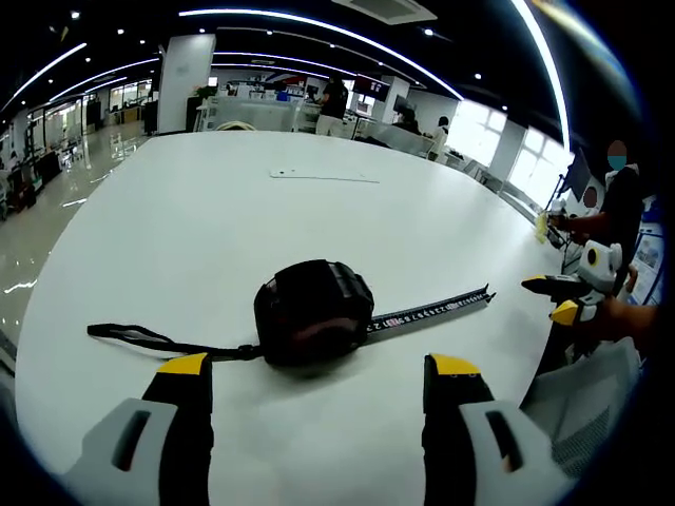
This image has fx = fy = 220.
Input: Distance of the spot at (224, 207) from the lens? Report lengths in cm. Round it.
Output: ~32 centimeters
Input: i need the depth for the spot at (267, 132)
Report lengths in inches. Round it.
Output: ~33 inches
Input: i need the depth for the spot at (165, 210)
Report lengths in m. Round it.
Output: ~0.28 meters
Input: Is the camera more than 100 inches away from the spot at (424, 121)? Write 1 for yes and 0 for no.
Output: 1
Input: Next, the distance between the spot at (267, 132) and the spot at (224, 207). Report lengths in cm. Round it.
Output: ~72 centimeters
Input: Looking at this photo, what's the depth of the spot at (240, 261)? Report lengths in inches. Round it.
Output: ~10 inches
